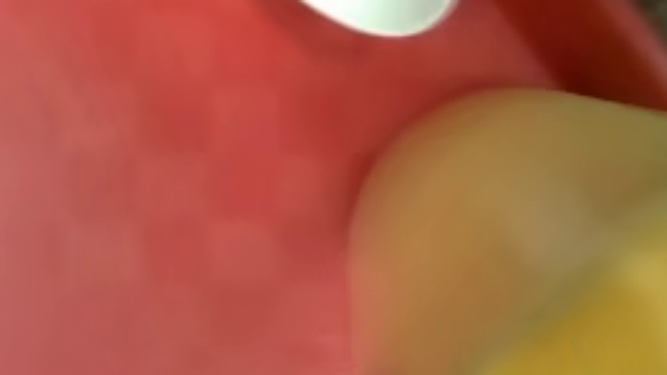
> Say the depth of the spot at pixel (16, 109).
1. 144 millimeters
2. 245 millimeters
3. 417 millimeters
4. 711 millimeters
1
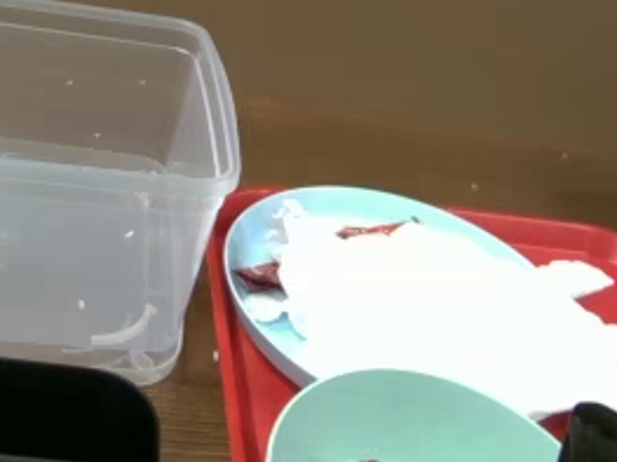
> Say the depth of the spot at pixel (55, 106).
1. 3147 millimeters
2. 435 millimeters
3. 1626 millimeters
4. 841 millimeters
2
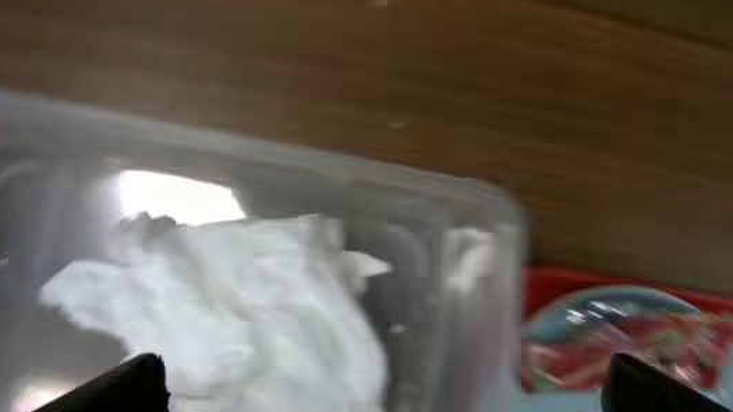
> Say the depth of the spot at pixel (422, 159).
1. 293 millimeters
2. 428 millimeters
1
